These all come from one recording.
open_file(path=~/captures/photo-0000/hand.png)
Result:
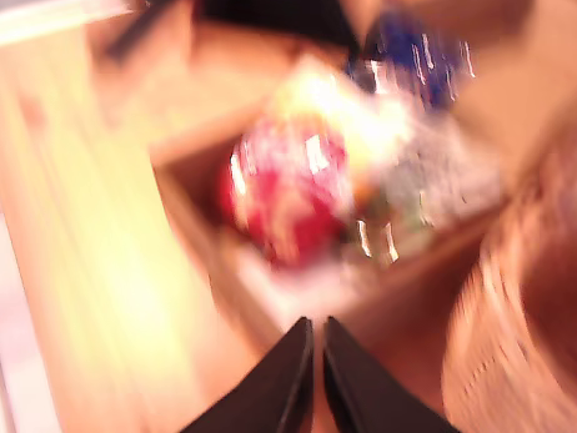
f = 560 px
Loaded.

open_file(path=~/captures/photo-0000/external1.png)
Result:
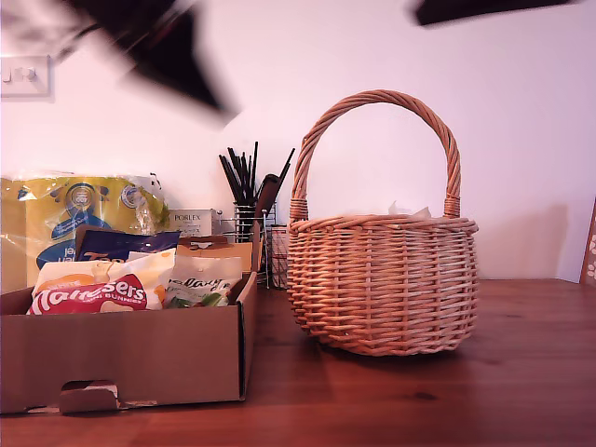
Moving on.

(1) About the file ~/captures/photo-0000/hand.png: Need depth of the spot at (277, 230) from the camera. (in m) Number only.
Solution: 0.433
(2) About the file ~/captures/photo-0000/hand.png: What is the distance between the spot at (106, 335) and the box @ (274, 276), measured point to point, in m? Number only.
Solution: 0.131
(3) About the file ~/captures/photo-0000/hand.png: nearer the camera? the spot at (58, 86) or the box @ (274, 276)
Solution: box @ (274, 276)
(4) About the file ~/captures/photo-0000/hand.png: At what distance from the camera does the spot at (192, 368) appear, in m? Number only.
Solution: 0.400
